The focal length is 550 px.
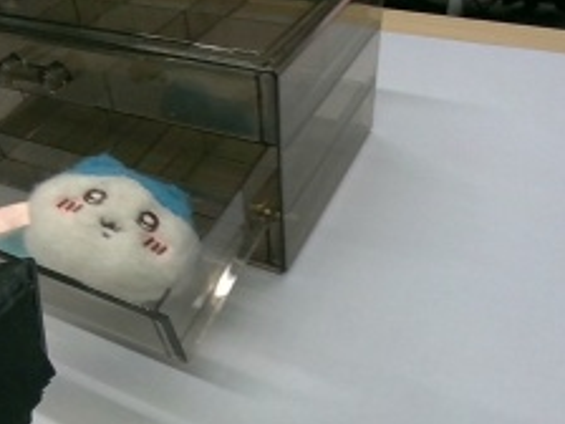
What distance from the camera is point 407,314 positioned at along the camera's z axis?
0.240 meters

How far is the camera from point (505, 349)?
0.225 m

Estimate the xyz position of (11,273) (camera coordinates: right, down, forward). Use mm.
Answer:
(-39, 9, 77)

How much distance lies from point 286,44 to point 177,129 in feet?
0.223

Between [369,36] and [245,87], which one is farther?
[369,36]

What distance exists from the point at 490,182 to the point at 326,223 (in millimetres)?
95

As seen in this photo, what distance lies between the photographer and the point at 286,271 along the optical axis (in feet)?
0.846

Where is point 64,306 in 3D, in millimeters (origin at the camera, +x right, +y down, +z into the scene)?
(-81, 35, 198)

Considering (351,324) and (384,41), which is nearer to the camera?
(351,324)

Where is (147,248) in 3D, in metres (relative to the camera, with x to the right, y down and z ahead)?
(-0.048, 0.013, 0.192)

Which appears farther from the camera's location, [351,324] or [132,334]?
[351,324]

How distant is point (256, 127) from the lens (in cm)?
20.9

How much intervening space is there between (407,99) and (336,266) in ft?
0.524

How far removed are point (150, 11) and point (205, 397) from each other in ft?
0.658

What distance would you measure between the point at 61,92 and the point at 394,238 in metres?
0.170

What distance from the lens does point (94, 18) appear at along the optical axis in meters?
0.298

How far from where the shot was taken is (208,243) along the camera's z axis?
190 millimetres

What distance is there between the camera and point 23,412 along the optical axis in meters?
0.075

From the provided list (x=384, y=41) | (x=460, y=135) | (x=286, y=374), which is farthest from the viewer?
(x=384, y=41)

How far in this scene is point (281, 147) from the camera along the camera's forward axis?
0.693 ft

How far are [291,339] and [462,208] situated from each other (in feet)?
0.397

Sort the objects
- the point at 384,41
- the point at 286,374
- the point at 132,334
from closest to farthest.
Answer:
the point at 132,334
the point at 286,374
the point at 384,41

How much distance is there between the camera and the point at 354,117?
0.987 feet
